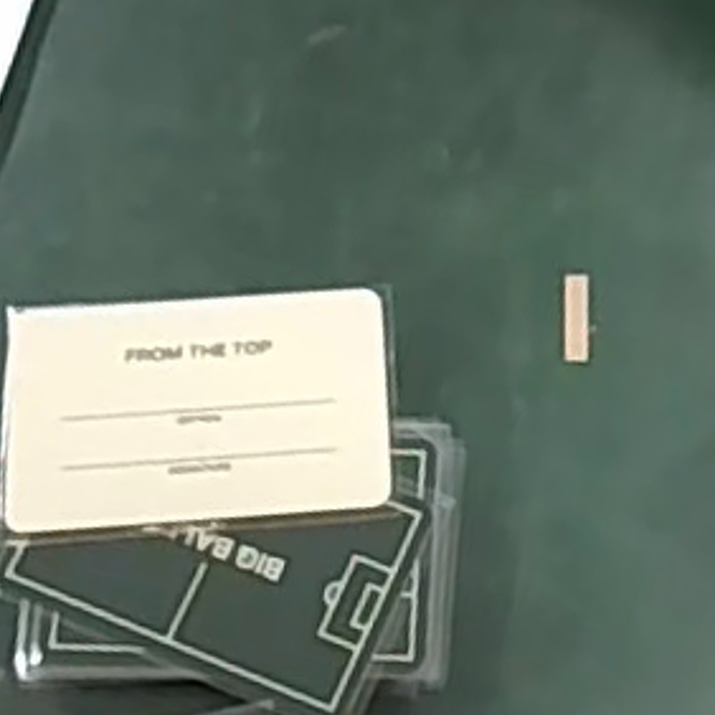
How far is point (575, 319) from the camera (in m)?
0.341
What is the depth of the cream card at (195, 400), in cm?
32.1
